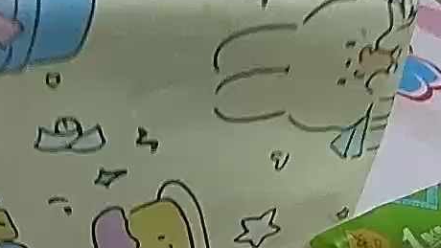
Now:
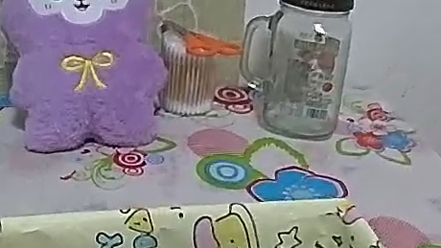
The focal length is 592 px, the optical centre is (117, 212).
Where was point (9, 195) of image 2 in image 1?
out of view
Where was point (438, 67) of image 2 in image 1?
out of view
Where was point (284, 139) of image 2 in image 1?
out of view
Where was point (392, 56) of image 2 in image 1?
out of view
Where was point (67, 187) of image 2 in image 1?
out of view
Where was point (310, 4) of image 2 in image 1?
out of view
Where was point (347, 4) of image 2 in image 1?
out of view
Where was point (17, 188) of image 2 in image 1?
out of view
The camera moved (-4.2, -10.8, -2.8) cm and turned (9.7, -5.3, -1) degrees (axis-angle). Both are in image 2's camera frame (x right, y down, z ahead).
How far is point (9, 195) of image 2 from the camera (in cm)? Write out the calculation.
In image 1: out of view, so can't triangulate
Depth ≈ 45.7 cm
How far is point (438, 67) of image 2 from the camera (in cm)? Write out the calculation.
In image 1: out of view, so can't triangulate
Depth ≈ 67.2 cm
